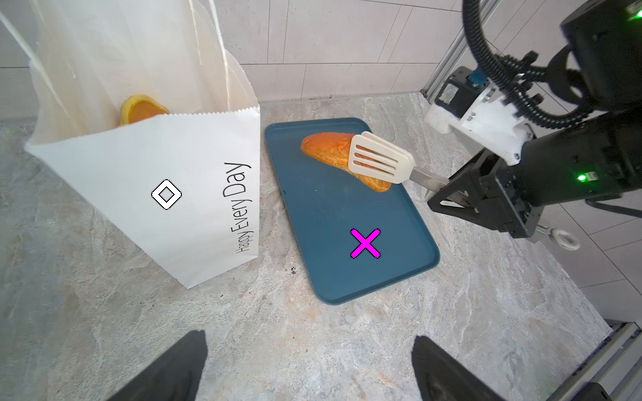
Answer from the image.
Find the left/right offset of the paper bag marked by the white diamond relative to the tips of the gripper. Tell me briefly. It's 103 mm left.
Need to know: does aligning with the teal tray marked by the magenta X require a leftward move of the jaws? no
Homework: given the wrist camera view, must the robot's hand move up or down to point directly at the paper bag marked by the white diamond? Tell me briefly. Should be up.
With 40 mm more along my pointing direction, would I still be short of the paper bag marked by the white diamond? yes
